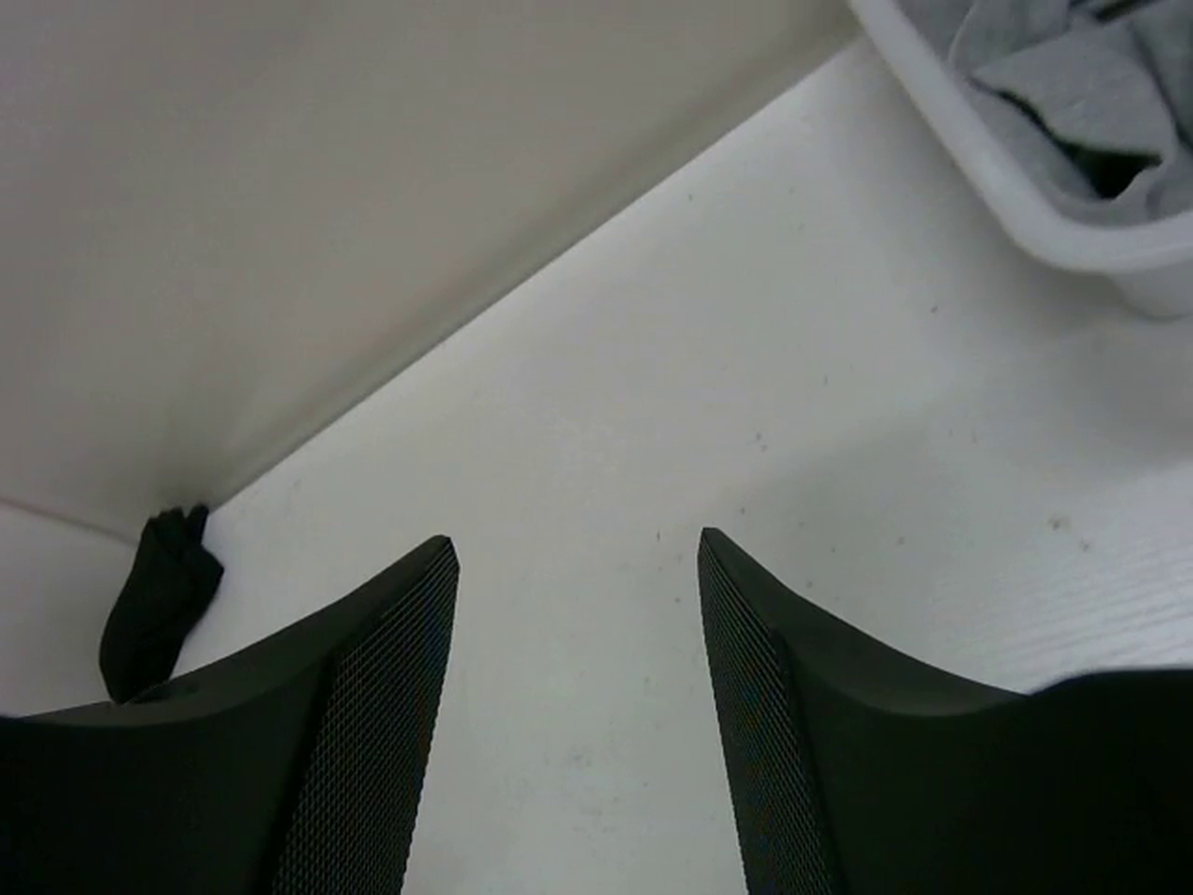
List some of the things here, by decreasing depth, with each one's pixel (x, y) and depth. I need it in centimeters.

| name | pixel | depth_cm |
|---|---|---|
| black cloth | [174, 580] | 73.7 |
| gray cloth | [1093, 99] | 26.8 |
| white plastic bin | [1151, 263] | 21.2 |

